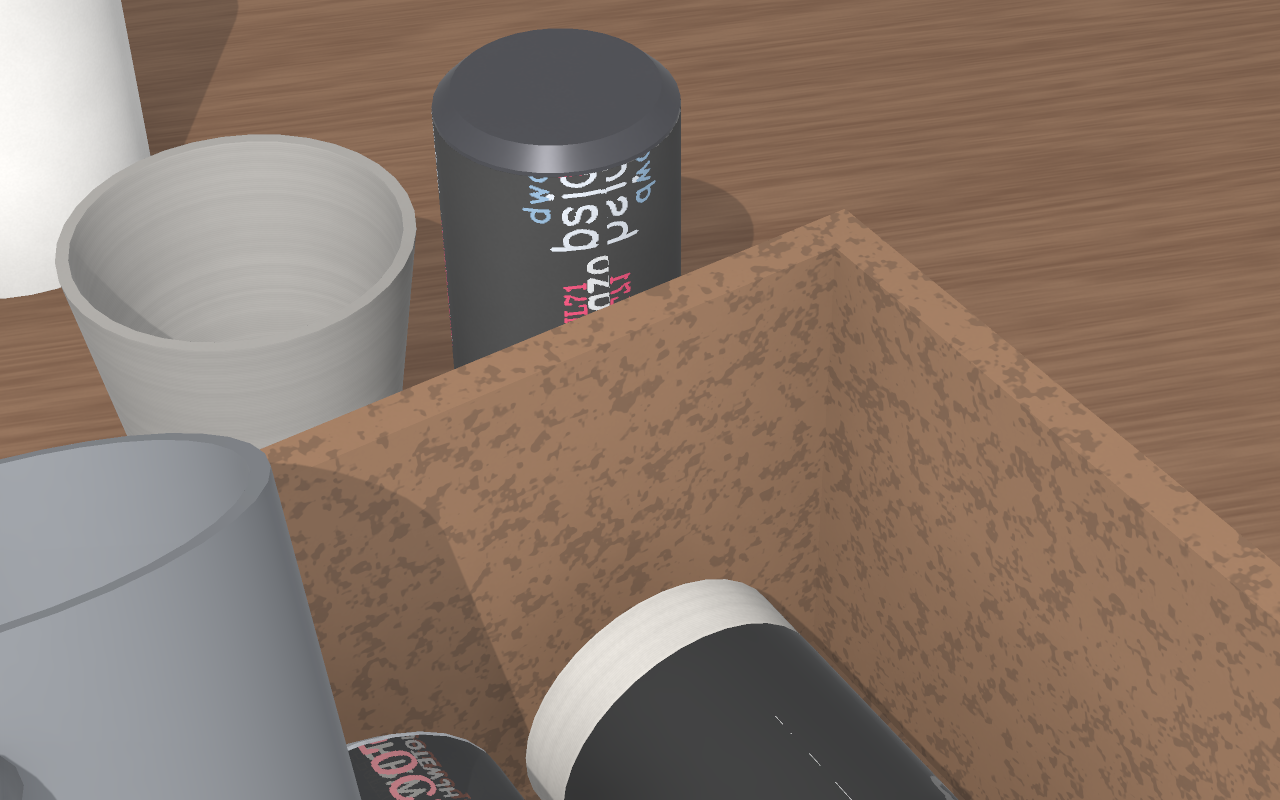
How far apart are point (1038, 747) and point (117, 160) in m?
0.32

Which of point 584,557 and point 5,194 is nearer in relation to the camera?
point 584,557

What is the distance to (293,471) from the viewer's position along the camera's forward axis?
1.326 feet

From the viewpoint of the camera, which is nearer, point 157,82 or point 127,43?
point 127,43

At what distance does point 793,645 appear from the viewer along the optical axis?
451 millimetres

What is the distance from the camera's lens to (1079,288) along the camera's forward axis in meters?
0.63

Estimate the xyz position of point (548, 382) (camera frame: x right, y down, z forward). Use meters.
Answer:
(-0.018, -0.003, 0.427)

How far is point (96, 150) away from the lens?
624 millimetres

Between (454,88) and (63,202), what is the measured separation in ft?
0.64

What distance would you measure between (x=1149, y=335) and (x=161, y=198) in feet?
0.88

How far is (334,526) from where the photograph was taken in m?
0.42

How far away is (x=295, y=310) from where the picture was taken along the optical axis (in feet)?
1.88

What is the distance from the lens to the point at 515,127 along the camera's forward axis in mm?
461

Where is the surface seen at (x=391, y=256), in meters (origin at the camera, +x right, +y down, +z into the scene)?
(-0.060, -0.035, 0.538)

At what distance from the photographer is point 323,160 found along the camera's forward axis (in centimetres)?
54.5

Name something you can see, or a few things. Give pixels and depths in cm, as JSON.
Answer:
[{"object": "cup", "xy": [239, 278], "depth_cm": 56.6}]

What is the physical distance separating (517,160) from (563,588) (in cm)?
8.9

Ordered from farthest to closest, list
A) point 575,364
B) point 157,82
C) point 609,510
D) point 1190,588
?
point 157,82 → point 609,510 → point 575,364 → point 1190,588
